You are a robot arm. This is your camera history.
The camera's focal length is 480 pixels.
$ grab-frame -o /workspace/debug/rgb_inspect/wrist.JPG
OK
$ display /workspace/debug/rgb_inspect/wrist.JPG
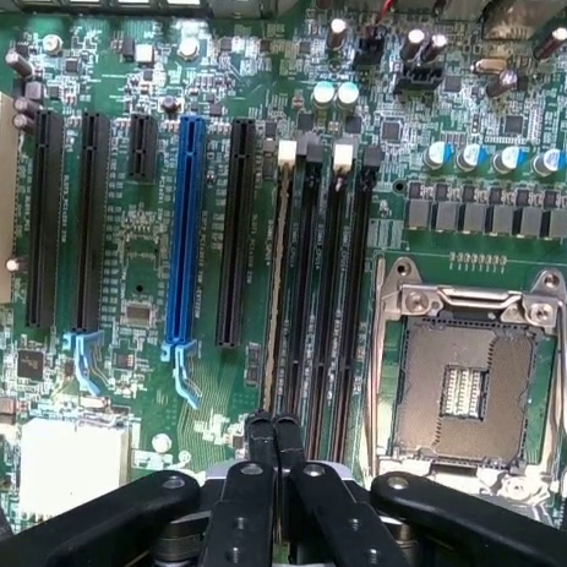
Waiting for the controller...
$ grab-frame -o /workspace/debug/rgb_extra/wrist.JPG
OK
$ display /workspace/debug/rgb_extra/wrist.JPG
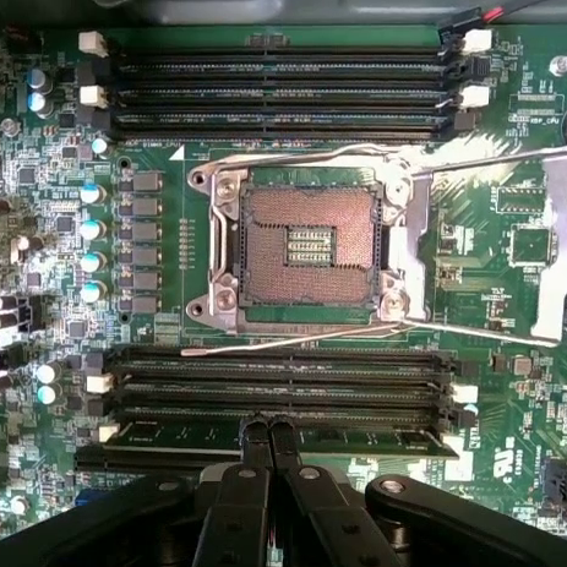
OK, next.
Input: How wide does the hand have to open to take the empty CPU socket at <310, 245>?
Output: Roughly 5.6 cm
